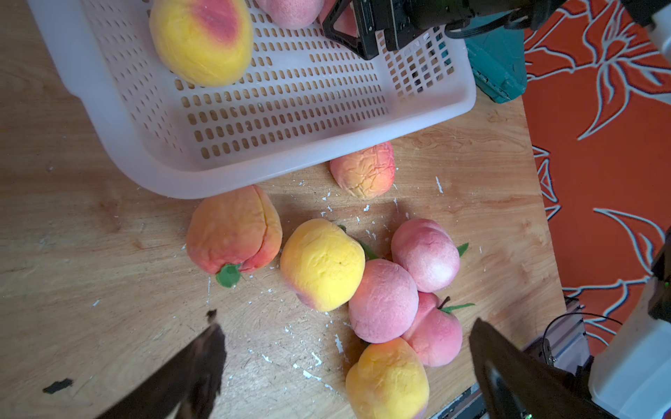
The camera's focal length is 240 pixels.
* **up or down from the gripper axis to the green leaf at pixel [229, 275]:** Down
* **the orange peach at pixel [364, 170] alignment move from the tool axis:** 1.1 inches right, 0.2 inches up
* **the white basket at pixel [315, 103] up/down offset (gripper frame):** 2.3 inches up
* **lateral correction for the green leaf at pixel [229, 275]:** Left
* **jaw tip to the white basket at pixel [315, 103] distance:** 10.0 inches
